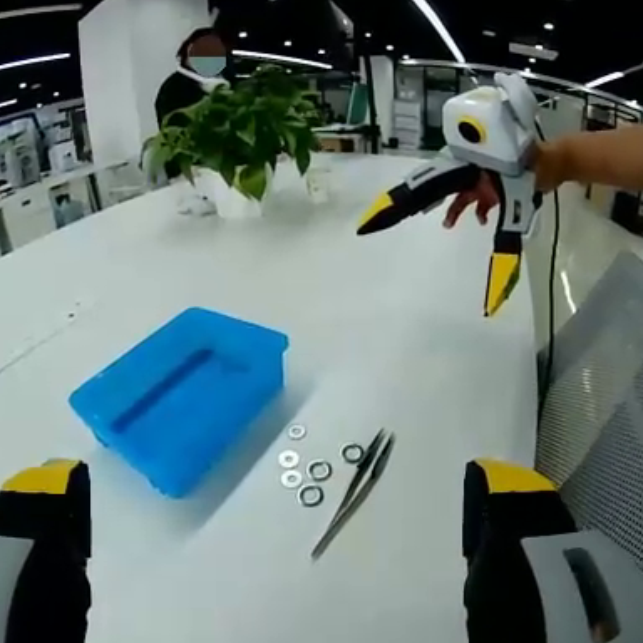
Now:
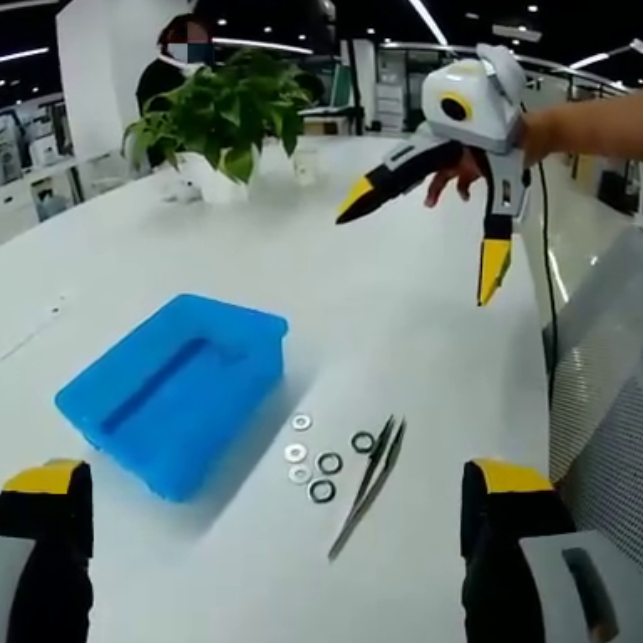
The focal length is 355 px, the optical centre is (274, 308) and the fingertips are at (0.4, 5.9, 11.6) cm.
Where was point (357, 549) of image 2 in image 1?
[342, 551]
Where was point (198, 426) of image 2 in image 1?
[199, 429]
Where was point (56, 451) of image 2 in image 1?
[60, 449]
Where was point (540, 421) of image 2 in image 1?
[528, 442]
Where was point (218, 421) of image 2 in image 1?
[218, 426]
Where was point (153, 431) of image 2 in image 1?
[159, 432]
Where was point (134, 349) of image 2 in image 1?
[145, 356]
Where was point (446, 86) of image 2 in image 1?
[463, 110]
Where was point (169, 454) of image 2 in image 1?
[172, 454]
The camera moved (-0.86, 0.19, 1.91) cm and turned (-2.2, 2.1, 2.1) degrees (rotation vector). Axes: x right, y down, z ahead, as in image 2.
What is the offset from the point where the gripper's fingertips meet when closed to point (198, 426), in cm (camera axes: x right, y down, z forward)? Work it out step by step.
Same point in image 1: (199, 429)
Lens distortion: small
With the camera's turn undone = (199, 429) rotated by (2.2, -2.1, -2.1) degrees = (191, 418)
Shift in y = 418 − 426 = -8 px, too small to triangulate
Depth ≈ 20.7 cm
Right of the camera ≈ -4.7 cm
Down from the camera ≈ 7.3 cm
From the fingertips = (right, down, depth) − fingertips = (-4.7, 7.3, 20.7) − (0.4, 5.9, 11.6) = (-5.1, 1.4, 9.1) cm
Between the fingers? no
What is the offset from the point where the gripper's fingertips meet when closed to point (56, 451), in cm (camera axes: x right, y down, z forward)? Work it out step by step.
Same point in image 1: (60, 449)
Lens distortion: too large to triangulate
Depth ≈ 24.4 cm
Right of the camera ≈ -18.8 cm
Down from the camera ≈ 12.3 cm
From the fingertips = (right, down, depth) − fingertips = (-18.8, 12.3, 24.4) − (0.4, 5.9, 11.6) = (-19.2, 6.4, 12.8) cm
Between the fingers? no
